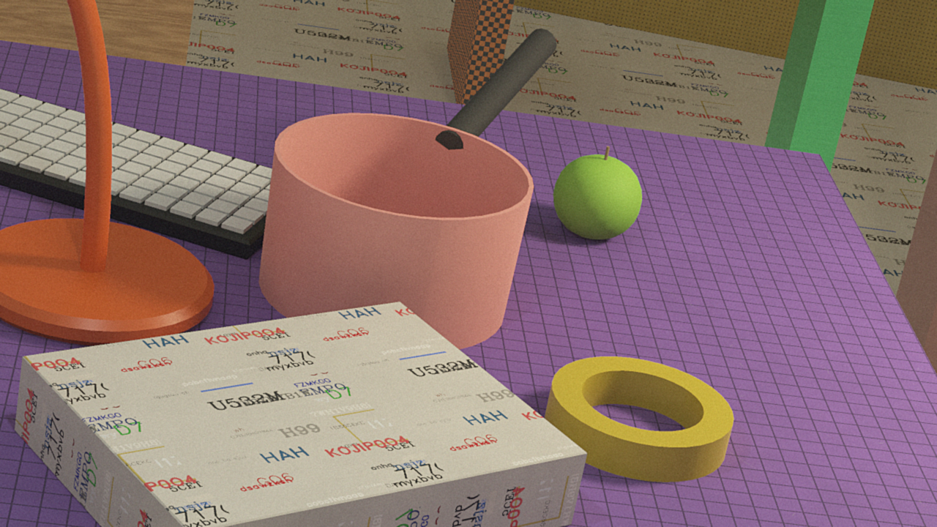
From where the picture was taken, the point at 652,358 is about 154 cm away.
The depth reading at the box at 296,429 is 127 cm.
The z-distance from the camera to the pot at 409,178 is 161 cm.
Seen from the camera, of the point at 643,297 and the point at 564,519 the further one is the point at 643,297.
